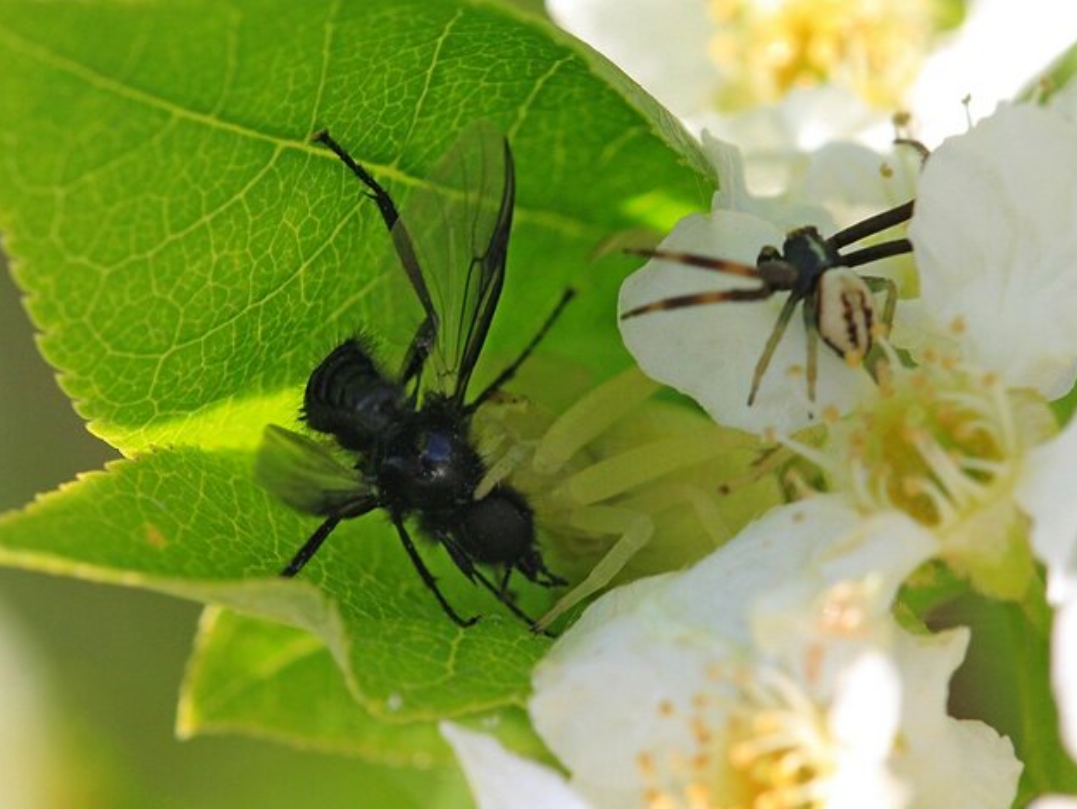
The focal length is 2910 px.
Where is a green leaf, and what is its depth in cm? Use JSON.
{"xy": [245, 195], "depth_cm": 8.2}
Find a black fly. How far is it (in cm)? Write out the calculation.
Pixel: (410, 416)
Edges: (452, 620), (466, 130)
Span in the image = sqrt((466 - 452)**2 + (620 - 130)**2) = 490 px
Actual span ~ 1.4 cm
Depth = focal length * actual span / span in the image = 2910 * 1.4 / 490 = 8.3 cm
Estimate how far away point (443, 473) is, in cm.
8.3
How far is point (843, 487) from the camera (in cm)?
8.1
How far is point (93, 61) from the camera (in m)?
0.076
